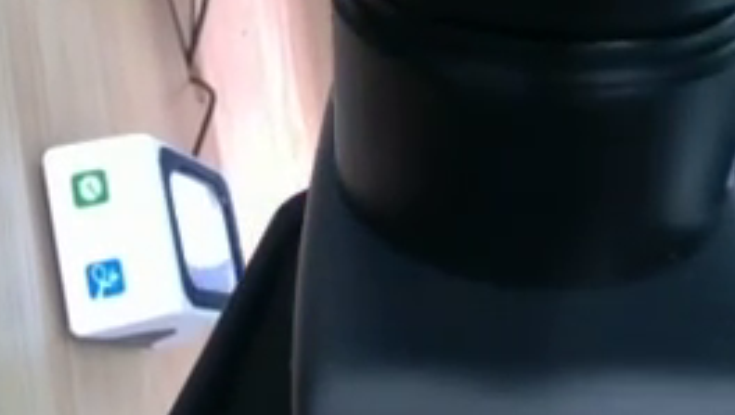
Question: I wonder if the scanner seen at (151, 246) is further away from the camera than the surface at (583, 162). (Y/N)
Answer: Y

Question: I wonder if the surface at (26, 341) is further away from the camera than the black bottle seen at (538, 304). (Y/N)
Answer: Y

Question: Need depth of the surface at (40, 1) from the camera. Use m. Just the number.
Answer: 0.533

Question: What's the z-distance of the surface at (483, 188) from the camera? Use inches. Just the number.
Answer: 2.7

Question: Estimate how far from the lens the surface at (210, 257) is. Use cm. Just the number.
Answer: 50.6

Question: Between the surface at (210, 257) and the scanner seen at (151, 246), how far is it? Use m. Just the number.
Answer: 0.054

